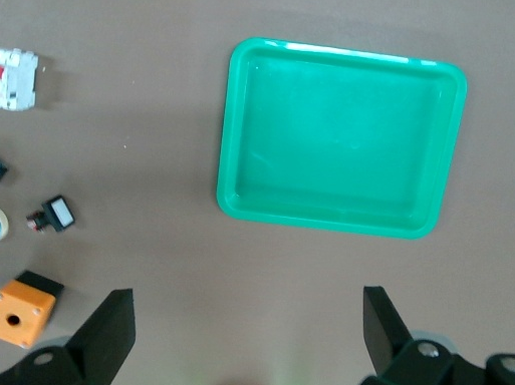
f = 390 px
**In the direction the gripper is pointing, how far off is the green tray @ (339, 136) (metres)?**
0.421 m

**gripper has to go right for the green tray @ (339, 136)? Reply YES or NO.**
YES

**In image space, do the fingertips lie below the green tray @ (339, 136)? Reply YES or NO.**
YES

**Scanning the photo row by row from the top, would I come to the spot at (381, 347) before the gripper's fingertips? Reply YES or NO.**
NO

